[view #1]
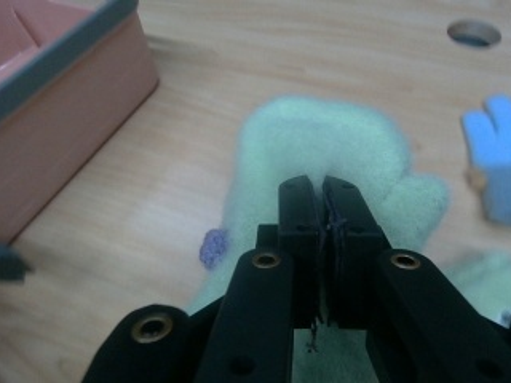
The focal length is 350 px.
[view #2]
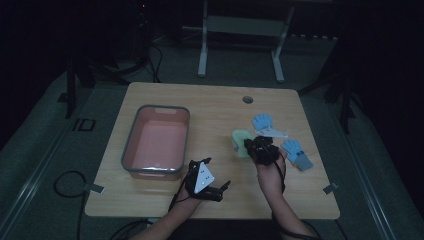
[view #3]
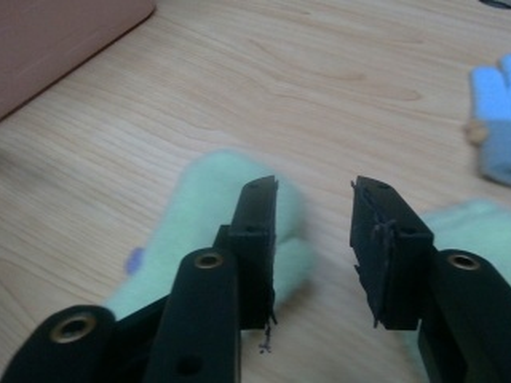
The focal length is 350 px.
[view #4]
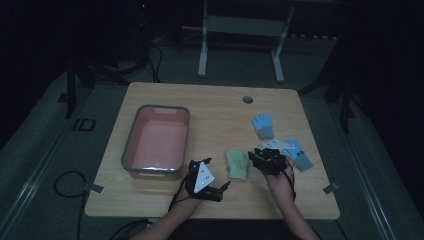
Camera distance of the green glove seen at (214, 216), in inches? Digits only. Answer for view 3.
6.5
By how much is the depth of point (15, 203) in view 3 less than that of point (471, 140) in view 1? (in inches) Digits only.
1.5
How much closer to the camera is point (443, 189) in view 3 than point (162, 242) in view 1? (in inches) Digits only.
1.9
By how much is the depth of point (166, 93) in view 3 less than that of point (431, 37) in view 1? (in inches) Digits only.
3.1
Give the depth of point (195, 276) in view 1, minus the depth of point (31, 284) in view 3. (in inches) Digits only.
1.6
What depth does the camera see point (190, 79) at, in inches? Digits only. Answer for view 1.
13.1
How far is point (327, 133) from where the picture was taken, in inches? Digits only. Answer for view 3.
8.6
